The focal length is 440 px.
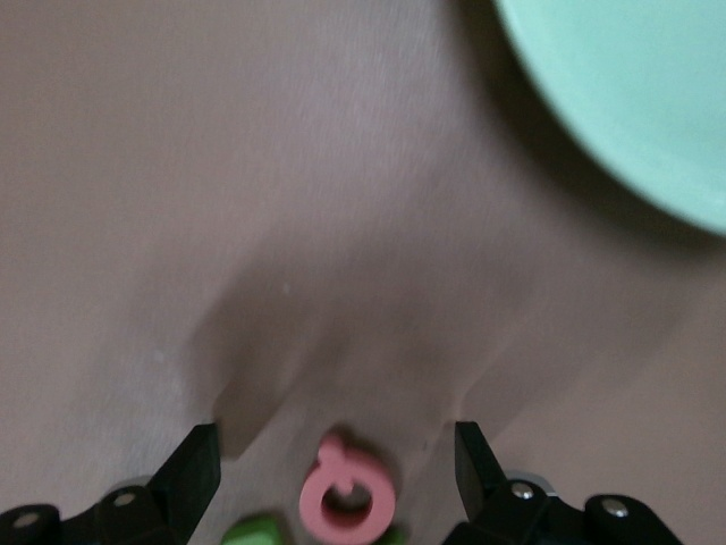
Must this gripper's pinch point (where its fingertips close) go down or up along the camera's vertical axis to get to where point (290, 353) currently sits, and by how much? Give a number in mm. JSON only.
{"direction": "up", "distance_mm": 33}

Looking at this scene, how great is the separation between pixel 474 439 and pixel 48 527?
4.36 inches

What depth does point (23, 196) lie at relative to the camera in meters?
0.142

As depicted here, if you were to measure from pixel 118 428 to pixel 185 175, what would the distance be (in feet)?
0.299

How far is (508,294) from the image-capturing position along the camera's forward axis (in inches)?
5.83

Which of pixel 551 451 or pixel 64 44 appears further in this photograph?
pixel 551 451

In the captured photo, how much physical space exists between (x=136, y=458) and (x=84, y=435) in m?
0.020

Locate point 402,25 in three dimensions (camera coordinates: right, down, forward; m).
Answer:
(0.011, -0.078, 0.136)

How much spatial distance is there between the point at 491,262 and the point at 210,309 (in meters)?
0.096

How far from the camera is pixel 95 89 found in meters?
0.138

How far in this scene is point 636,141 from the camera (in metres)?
0.131

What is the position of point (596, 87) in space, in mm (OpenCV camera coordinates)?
(70, -57, 132)

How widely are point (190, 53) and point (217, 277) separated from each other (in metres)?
0.071

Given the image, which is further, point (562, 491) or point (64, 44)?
point (562, 491)

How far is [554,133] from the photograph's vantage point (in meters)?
0.140

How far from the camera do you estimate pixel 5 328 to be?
14.7 centimetres

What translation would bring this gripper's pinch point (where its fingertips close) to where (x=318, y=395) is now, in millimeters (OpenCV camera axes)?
(-6, -18, -12)

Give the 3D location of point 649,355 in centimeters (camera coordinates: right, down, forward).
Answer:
(9.9, 2.8, 15.2)

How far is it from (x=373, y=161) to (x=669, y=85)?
9.5 cm

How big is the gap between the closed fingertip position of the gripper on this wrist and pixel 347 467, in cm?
1.4

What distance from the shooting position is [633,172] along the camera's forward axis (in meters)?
0.116

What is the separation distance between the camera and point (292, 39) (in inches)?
5.39

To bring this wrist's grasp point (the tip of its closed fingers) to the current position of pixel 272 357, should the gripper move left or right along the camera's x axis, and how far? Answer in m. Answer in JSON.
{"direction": "left", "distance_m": 0.021}

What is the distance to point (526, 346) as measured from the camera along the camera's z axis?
0.495 ft
